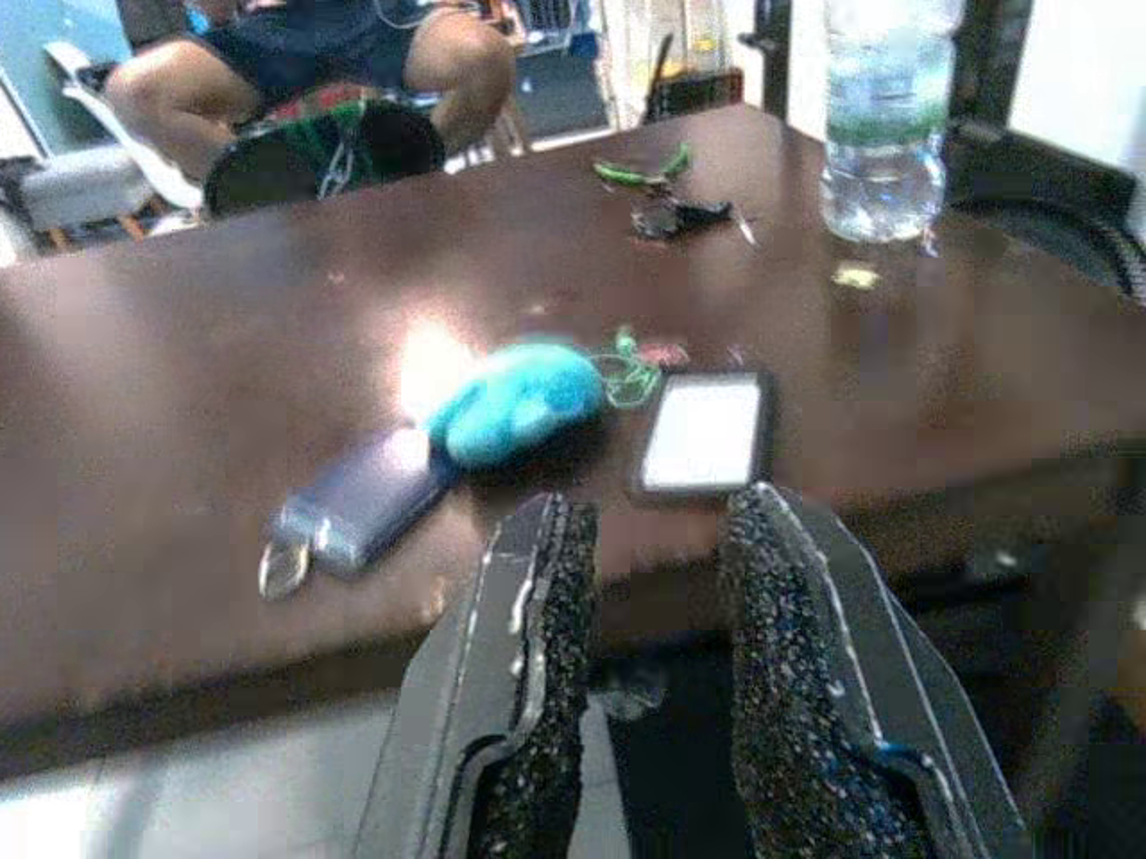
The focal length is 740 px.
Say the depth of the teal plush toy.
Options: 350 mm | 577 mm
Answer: 350 mm
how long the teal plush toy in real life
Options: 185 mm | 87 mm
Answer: 87 mm
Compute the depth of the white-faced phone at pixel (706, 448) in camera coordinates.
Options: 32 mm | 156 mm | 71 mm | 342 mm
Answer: 342 mm
